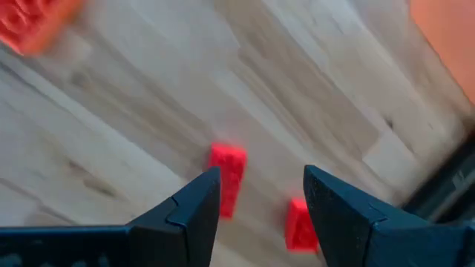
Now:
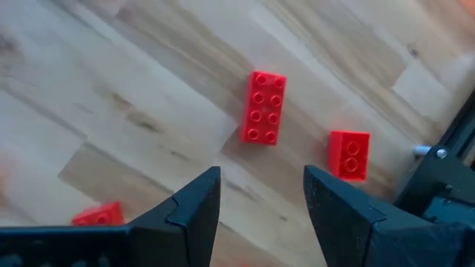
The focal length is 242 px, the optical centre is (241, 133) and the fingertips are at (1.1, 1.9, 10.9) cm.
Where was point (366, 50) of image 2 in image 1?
[340, 120]
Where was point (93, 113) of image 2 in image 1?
[45, 177]
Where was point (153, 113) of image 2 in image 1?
[110, 179]
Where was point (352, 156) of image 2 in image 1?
[306, 226]
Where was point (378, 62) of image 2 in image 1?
[351, 132]
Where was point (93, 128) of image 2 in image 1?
[47, 191]
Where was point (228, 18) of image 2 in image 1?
[194, 87]
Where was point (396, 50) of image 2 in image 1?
[372, 120]
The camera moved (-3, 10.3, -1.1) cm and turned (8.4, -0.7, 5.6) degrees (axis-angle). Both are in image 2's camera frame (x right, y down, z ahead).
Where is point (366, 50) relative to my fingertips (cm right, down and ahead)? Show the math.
In image 1: (340, 120)
Lens distortion: small
Without the rotation = (340, 120) rotated by (-8.4, 0.7, -5.6) degrees = (343, 146)
Parallax in y = 146 − 50 = 96 px
Pixels from centre = 146 − 133 = 13 px
Depth = (focal length × move down − pixels from centre × move ahead) ÷ parallax = (242 × 10.3 − 13 × (-1.1)) ÷ 96 = (2492.6 − (-14.3)) ÷ 96 = 2506.9 ÷ 96 = 26.1 cm
Right of the camera ≈ 13.6 cm
Down from the camera ≈ -9.1 cm
From the fingertips = (right, down, depth) − fingertips = (13.6, -9.1, 26.1) − (1.1, 1.9, 10.9) = (12.5, -11.0, 15.2) cm
Would the fingertips close on that exact spot? no
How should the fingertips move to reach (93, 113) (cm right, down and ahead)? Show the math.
In image 1: (45, 177)
Lens distortion: small
Without the rotation = (45, 177) rotated by (-8.4, 0.7, -5.6) degrees = (48, 234)
Parallax in y = 234 − 113 = 121 px
Pixels from centre = 234 − 133 = 101 px
Depth = (focal length × move down − pixels from centre × move ahead) ÷ parallax = (242 × 10.3 − 101 × (-1.1)) ÷ 121 = (2492.6 − (-111.1)) ÷ 121 = 2603.7 ÷ 121 = 21.5 cm
Right of the camera ≈ -13.4 cm
Down from the camera ≈ -1.8 cm
From the fingertips = (right, down, depth) − fingertips = (-13.4, -1.8, 21.5) − (1.1, 1.9, 10.9) = (-14.5, -3.7, 10.6) cm
Would the fingertips close on that exact spot? no
